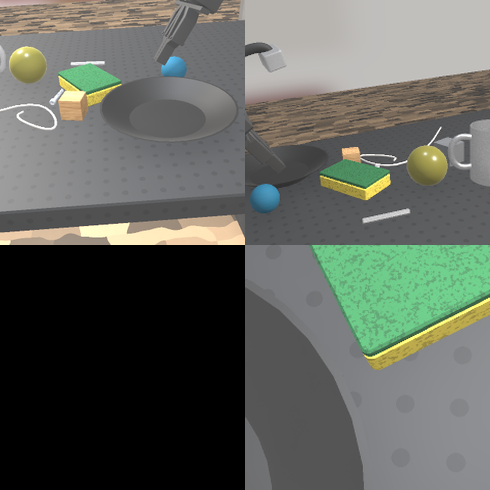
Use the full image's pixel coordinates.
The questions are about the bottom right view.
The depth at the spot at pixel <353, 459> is 7.4 in.
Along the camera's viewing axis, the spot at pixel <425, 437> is 8.3 in out.
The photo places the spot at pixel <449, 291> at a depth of 7.6 in.
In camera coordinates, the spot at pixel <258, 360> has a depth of 8.4 in.
